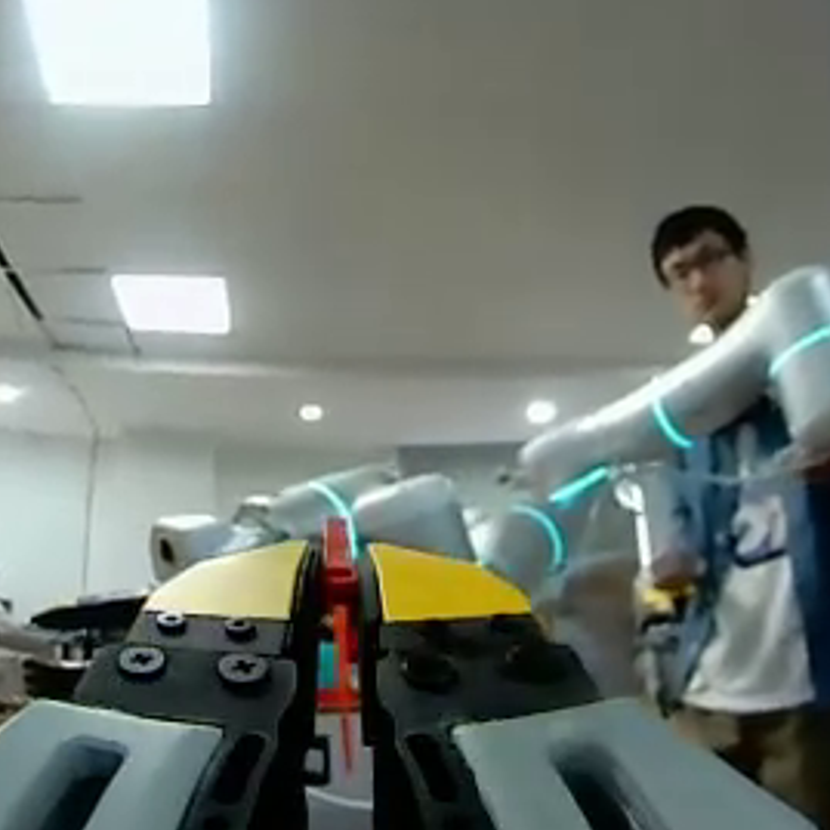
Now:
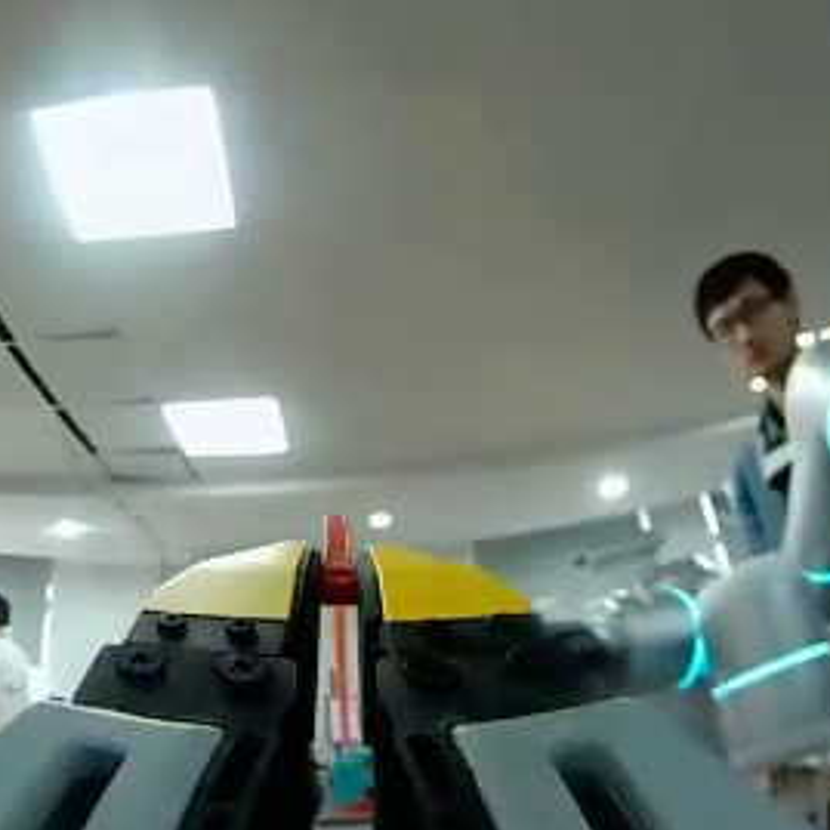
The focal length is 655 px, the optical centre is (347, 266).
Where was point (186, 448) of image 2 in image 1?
[130, 322]
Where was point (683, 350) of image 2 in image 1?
[631, 290]
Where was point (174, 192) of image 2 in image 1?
[159, 66]
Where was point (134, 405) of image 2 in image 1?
[84, 274]
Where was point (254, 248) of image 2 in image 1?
[230, 130]
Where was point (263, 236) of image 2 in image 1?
[242, 119]
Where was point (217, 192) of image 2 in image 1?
[198, 69]
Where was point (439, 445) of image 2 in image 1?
[379, 346]
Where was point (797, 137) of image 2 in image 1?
[777, 107]
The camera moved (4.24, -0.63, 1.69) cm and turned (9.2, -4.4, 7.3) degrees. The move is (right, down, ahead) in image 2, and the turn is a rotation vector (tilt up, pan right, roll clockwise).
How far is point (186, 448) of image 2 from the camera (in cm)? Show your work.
Same point in image 1: (130, 322)
Lens distortion: too large to triangulate
Depth ≈ 346.7 cm
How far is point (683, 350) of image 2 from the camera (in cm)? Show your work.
Same point in image 1: (631, 290)
Lens distortion: too large to triangulate
Depth ≈ 316.2 cm
